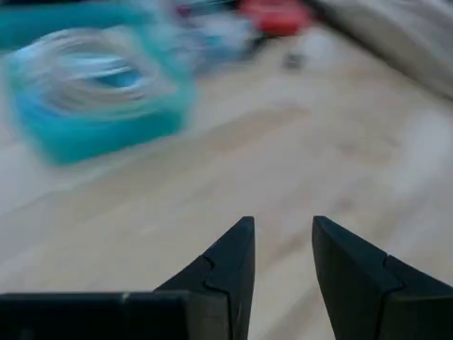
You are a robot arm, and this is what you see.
Input: In which direction and by how much should the end effector translate sideways to align with the teal bin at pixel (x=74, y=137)? In metres, please.
Output: 0.199 metres left
Input: how far in front of the tool tip is the teal bin, along the approach
In metres, please.
Output: 0.213 metres
